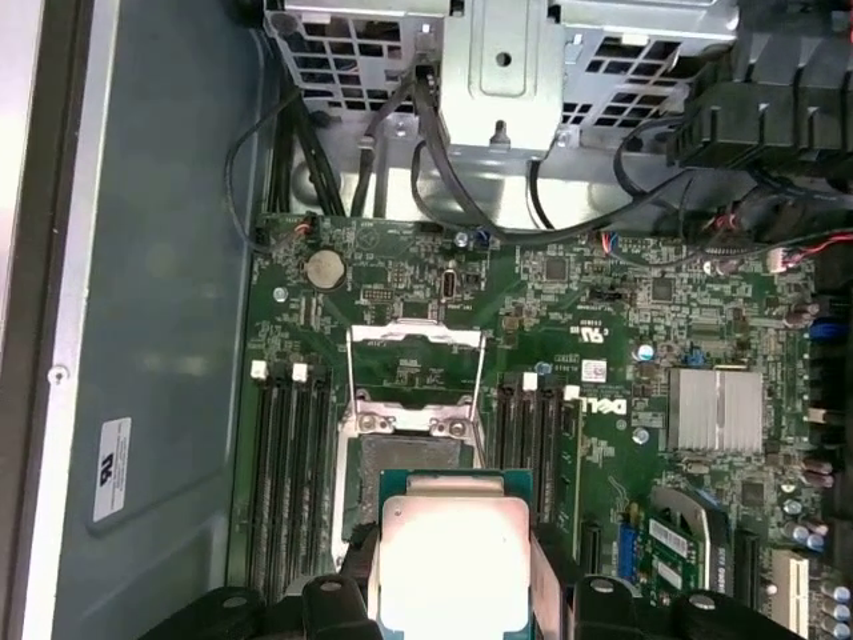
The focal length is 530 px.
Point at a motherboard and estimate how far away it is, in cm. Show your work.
Pixel: (413, 346)
Opposite edges: (240, 403), (808, 442)
Size in the image = √((808 − 240)² + (442 − 403)²) = 569 px
Actual size ≈ 30.1 cm
Depth = focal length × actual size ÷ size in the image = 530 × 30.1 ÷ 569 = 28.0 cm
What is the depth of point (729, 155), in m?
0.226
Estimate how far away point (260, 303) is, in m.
0.281
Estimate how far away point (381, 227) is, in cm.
28.5
